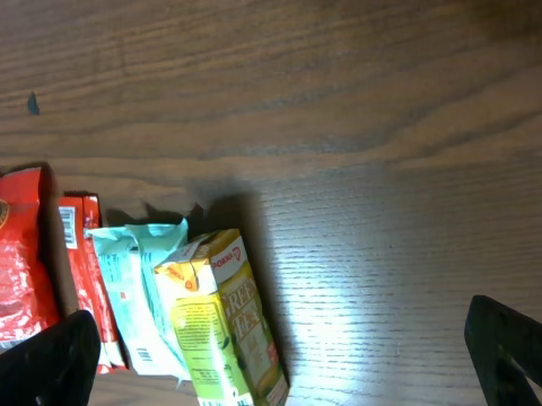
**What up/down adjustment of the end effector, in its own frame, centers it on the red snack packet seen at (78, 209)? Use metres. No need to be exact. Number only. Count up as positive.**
-0.05

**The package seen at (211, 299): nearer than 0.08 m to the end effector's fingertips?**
no

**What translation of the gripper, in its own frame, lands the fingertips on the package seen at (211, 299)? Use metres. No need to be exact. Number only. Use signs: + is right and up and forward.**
[-0.04, -0.07, 0.10]

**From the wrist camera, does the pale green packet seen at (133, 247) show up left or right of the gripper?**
left

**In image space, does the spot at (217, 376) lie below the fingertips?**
yes

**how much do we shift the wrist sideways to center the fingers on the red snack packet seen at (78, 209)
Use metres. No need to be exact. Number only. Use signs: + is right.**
-0.15

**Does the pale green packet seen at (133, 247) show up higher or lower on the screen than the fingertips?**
higher

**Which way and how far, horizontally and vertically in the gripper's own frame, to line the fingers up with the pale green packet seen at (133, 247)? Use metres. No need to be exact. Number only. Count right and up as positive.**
[-0.10, -0.06]

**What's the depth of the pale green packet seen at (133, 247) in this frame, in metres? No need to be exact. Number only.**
0.25

